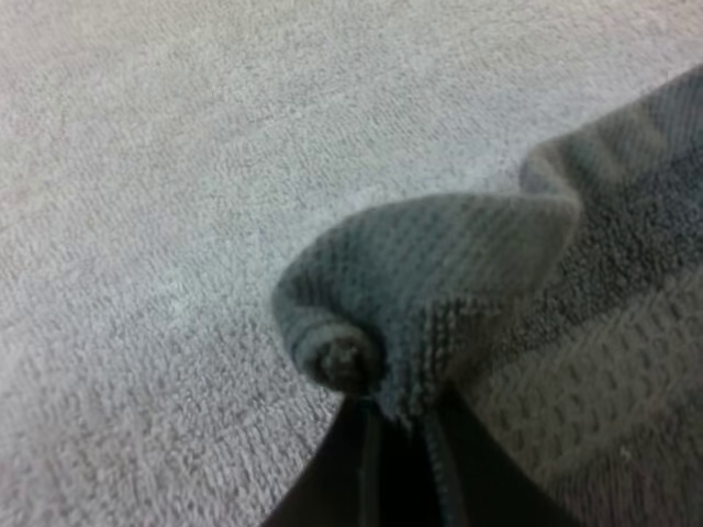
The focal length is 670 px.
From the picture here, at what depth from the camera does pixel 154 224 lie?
0.763ft

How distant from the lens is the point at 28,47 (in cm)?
27.1

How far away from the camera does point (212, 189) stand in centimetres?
24.0

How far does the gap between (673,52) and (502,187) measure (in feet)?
0.33

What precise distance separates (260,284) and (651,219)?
0.12 m

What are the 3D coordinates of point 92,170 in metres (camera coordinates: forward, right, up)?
(0.243, -0.099, 0.038)

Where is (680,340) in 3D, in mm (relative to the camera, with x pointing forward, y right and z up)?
(188, 87, -18)

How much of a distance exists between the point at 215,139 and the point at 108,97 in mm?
47

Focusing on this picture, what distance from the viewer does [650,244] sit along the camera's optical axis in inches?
7.90

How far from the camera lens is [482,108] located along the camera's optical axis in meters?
0.26

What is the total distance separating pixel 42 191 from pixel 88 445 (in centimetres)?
9.5

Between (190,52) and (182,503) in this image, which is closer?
(182,503)

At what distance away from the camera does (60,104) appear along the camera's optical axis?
0.842 ft

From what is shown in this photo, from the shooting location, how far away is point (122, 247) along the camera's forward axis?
228 millimetres

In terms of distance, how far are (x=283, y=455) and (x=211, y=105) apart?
13.7 cm

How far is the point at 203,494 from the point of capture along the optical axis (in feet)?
0.63

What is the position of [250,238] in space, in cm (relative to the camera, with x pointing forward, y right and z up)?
(23.1, -4.0, 1.3)

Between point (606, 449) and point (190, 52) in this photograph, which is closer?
point (606, 449)

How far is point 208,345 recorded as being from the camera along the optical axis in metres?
0.21

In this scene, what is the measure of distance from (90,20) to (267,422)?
0.19 metres
